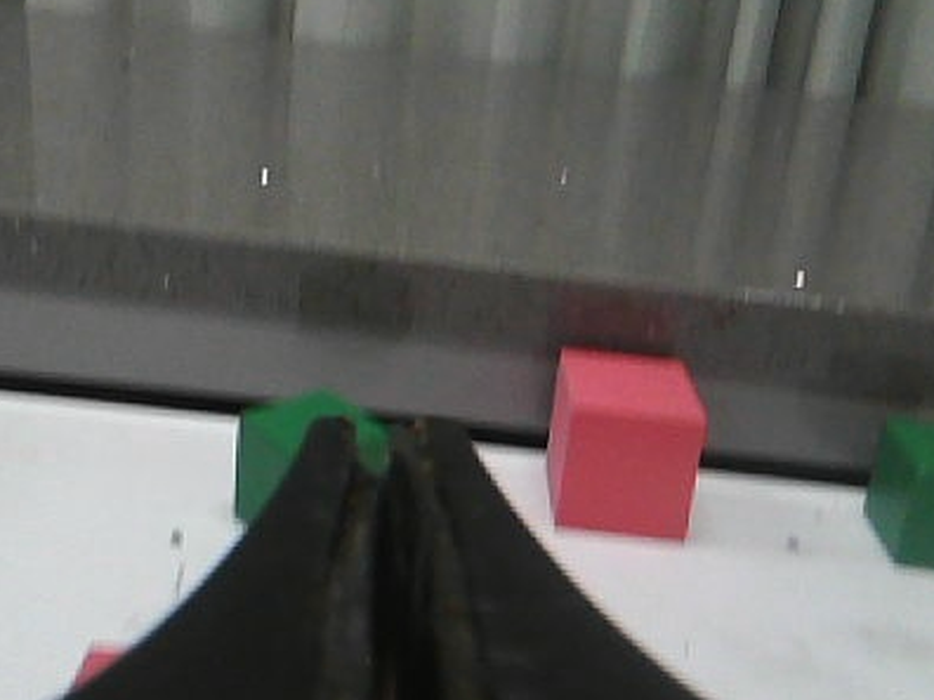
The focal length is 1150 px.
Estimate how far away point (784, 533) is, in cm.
54.3
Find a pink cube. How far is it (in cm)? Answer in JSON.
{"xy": [628, 415], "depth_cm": 50.8}
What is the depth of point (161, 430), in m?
0.579
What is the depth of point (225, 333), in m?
0.591
